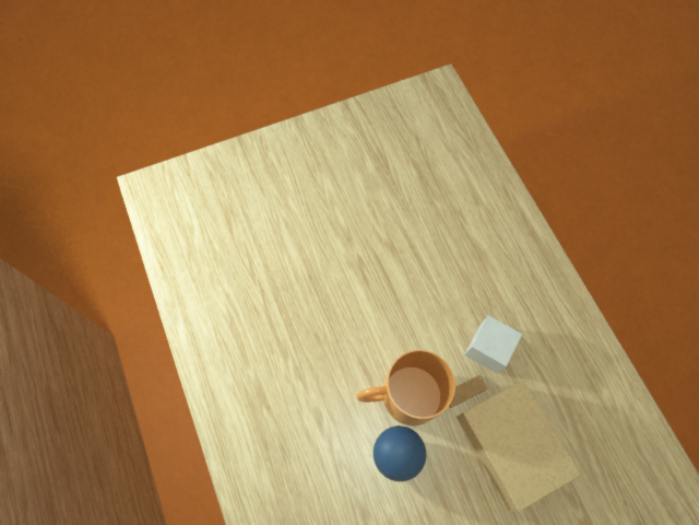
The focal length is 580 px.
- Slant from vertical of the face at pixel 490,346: 90°
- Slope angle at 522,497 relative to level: 0°
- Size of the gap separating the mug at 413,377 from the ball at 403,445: 0.005 meters
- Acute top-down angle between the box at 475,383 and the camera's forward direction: 62°
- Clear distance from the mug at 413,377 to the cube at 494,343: 0.053 meters
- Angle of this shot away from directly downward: 22°
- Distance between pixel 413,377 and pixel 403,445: 0.113 meters
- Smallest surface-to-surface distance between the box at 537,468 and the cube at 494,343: 0.024 meters
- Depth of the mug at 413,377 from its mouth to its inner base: 0.092 meters
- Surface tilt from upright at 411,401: 90°
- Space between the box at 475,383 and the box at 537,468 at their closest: 0.012 meters
